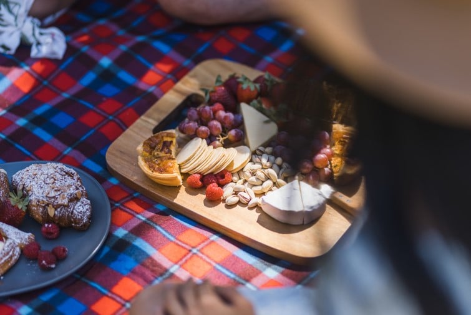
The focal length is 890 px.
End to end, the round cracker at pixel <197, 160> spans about 0.2 feet.
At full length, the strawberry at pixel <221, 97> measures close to 0.2 feet.
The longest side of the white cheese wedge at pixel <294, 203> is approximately 0.3 feet.
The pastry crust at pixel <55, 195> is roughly 0.3 feet across.
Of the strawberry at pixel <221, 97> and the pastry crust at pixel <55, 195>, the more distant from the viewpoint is the strawberry.
